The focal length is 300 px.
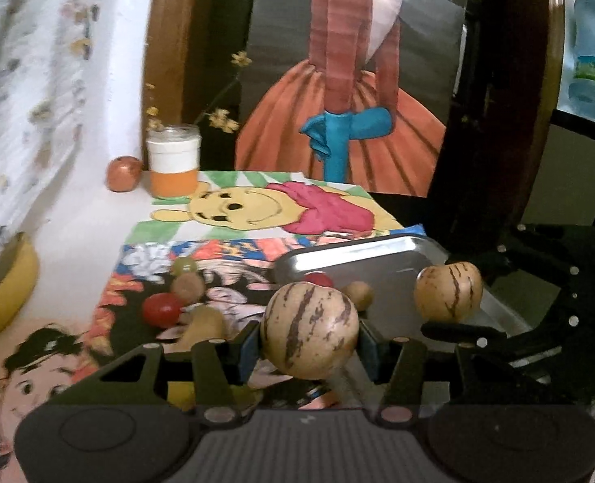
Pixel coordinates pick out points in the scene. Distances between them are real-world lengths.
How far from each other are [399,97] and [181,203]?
637 millimetres

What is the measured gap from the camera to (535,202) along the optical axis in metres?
0.603

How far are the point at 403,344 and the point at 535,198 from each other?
0.786m

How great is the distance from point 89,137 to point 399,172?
2.572ft

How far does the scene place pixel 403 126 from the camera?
77.1 centimetres

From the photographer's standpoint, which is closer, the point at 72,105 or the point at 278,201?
the point at 72,105

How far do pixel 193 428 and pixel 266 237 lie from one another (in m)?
0.311

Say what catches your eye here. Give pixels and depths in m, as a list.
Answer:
- loose small fruits (172, 300): 0.215 m
- printed mat (240, 213): 0.419 m
- striped melon-like fruit (310, 330): 0.129 m

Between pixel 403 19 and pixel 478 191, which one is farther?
pixel 478 191

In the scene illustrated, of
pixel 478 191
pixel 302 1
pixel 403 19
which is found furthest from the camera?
pixel 478 191

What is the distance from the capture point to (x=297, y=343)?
12.9cm

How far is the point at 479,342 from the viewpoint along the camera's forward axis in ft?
0.507

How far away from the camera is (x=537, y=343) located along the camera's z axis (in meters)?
0.125

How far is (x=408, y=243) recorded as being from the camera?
35.0 cm

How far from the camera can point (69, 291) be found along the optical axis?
0.228m

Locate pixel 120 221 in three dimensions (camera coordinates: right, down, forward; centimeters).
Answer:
(-24.1, -3.0, 35.9)

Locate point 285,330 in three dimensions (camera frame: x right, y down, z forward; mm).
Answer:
(-5, 40, 132)

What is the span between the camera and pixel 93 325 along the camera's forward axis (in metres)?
0.200
